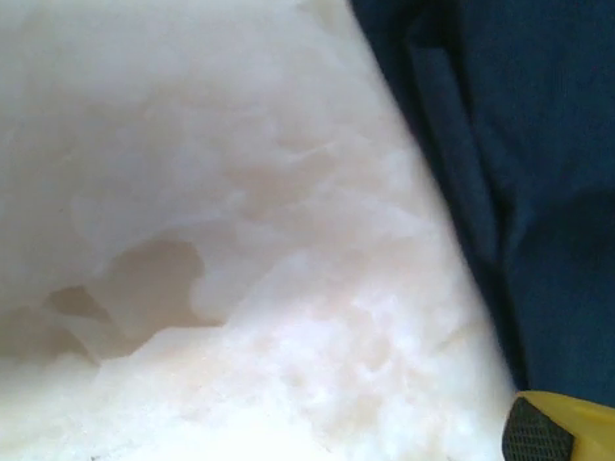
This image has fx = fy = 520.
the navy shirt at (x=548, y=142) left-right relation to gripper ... Right.
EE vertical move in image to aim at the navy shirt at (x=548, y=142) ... Up.
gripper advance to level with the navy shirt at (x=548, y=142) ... 8.5 cm.
